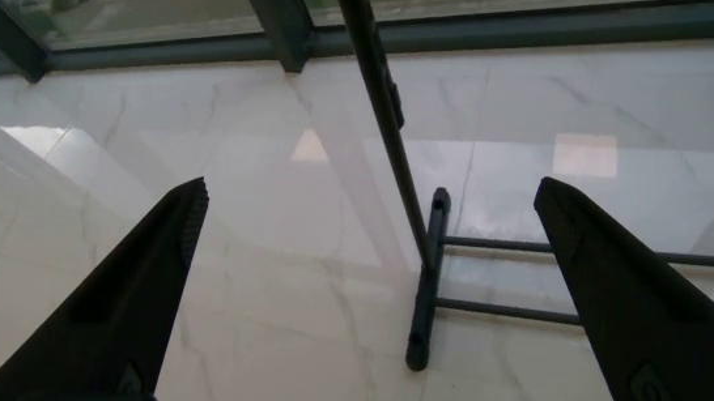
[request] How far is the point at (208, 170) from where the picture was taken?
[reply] 124.9 cm
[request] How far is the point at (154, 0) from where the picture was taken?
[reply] 150.6 cm
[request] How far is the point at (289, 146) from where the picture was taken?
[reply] 123.2 cm
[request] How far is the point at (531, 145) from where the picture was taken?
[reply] 102.9 cm
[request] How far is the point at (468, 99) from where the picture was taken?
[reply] 115.6 cm
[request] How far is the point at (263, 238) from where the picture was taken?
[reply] 107.3 cm
